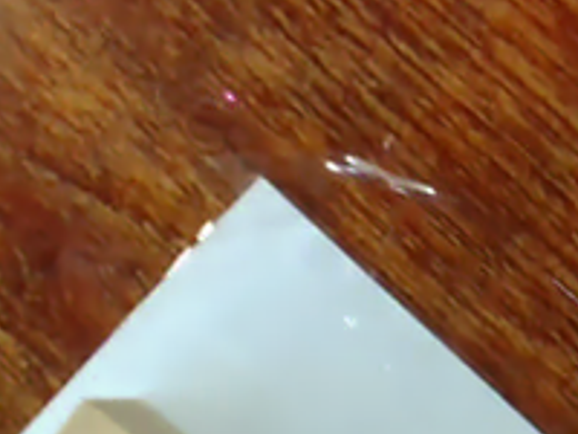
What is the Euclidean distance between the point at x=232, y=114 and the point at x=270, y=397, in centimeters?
Close to 6.6 centimeters.

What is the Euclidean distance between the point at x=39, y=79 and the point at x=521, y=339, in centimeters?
Close to 12.7 centimeters.

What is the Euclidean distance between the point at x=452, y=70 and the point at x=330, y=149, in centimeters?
Close to 3.3 centimeters.

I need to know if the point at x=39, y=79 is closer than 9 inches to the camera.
nope

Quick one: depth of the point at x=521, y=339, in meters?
I'd say 0.286 meters.

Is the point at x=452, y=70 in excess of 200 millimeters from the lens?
yep

